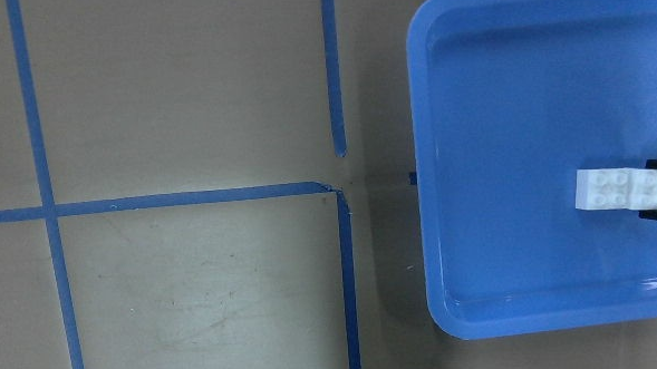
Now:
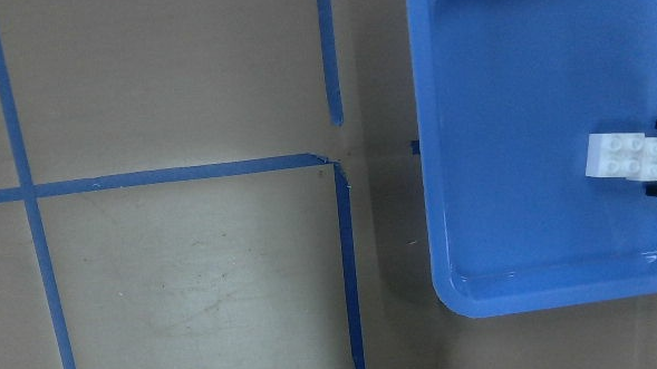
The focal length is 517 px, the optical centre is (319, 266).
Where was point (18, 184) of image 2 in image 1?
[40, 203]
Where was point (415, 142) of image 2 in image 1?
[413, 173]
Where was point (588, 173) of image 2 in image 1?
[577, 206]
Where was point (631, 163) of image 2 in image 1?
[617, 196]
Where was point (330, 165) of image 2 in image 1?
[333, 193]
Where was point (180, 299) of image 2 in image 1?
[188, 315]
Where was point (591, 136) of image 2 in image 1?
[579, 172]
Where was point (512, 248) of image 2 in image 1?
[503, 274]
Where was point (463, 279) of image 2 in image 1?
[456, 302]
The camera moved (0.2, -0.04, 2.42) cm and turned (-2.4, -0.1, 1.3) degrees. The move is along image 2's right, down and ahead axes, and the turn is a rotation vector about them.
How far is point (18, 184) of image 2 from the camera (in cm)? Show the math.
In image 1: (40, 203)
Lens distortion: small
With the camera's turn undone = (40, 203) rotated by (2.4, 0.1, -1.3) degrees = (38, 187)
Disparity in x = 38 - 18 = 20 px
Pixels from centre = 38 - 319 = -281 px
Depth = (focal length · move right - pixels from centre · move ahead) / disparity = (517 · 0.2 - (-281) · 2.42) / 20 = (103.4 - (-680.02)) / 20 = 783.42 / 20 = 39.2 cm
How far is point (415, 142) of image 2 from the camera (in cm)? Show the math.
In image 1: (413, 173)
Lens distortion: small
With the camera's turn undone = (413, 173) rotated by (2.4, 0.1, -1.3) degrees = (412, 148)
Disparity in y = 148 - 142 = 6 px, too small to triangulate
Depth by eye ≈ 39.7 cm
